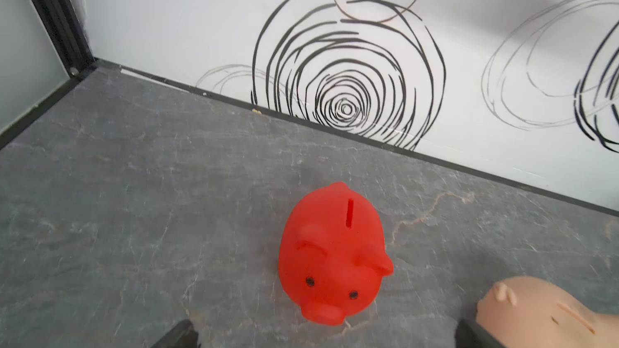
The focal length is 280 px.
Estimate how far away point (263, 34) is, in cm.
41.5
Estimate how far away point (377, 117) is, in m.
0.48
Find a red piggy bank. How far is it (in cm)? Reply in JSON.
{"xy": [334, 263], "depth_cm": 22.2}
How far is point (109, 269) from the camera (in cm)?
26.6
